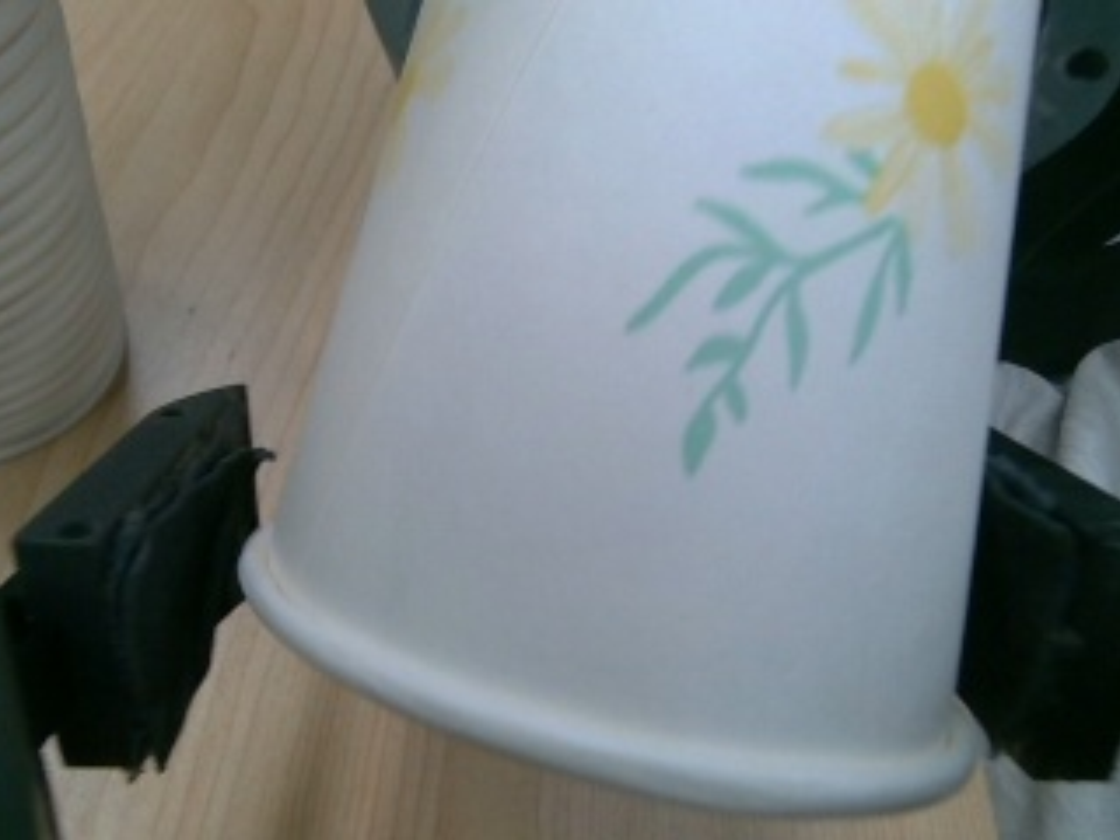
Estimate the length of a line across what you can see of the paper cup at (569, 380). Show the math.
Real size ≈ 6.0 cm
Opposite edges: (323, 360), (986, 415)
Apparent size = sqrt((986 - 323)^2 + (415 - 360)^2) = 665 px
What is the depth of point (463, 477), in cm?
6.3
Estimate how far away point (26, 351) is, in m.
0.149
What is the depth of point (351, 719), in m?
0.160
